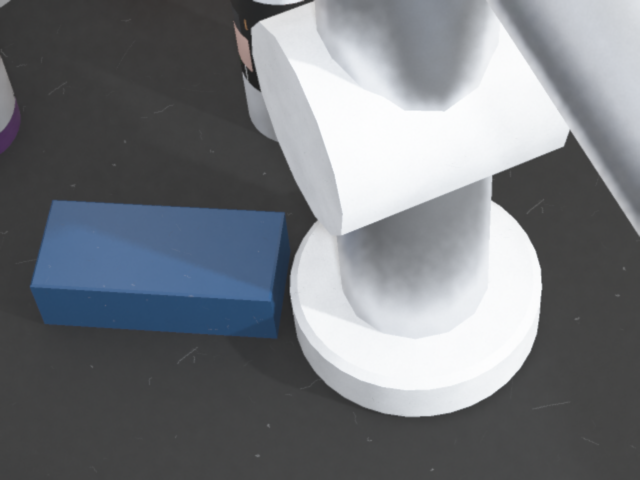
distance from camera to the block at 162,268: 80 centimeters.
distance from camera to point 429,448: 77 centimeters.
distance from camera to point 332,191: 64 centimeters.
distance from camera to point 413,350: 77 centimeters.
distance from camera to point 3,149: 90 centimeters.
distance from camera to point 569,363: 79 centimeters.
greater camera distance (point 391,81, point 90,293): Point 90,293.
the block at 162,268 distance from point 90,293: 4 centimeters.
